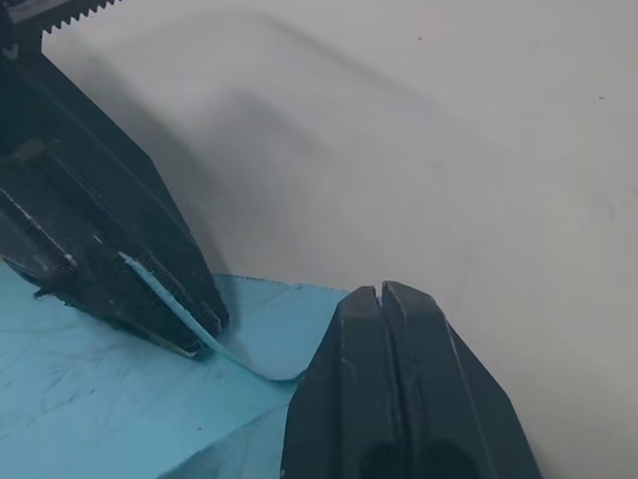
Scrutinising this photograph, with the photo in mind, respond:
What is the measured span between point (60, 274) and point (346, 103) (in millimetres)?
109

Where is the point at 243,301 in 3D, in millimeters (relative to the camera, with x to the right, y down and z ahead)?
(-17, 14, 107)

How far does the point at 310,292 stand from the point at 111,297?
42 mm

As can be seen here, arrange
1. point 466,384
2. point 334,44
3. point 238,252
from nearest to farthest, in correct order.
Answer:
point 466,384
point 238,252
point 334,44

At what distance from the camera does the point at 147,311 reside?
9.1cm

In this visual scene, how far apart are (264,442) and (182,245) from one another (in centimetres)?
4.4

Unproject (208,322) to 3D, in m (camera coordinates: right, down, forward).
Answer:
(-0.023, 0.017, 0.097)

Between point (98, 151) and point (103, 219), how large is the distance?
0.66 inches

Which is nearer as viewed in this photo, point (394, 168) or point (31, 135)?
point (31, 135)

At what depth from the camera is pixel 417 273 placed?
0.114 meters

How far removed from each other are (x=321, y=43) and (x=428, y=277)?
11.9 cm

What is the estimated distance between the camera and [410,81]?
16.7 centimetres

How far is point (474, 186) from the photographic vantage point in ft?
0.432

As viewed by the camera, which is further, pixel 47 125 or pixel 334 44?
pixel 334 44

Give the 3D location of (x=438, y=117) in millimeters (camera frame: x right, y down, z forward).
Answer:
(40, -40, 152)

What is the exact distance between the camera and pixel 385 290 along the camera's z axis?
0.088 metres

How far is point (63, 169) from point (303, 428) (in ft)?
0.238

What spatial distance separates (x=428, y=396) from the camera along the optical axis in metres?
0.061

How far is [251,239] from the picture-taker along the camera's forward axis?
12.5 centimetres

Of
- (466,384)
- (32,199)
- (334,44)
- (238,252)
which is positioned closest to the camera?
(466,384)

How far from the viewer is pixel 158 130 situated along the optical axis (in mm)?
158

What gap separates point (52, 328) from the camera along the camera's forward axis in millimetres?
104

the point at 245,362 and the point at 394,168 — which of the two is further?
the point at 394,168
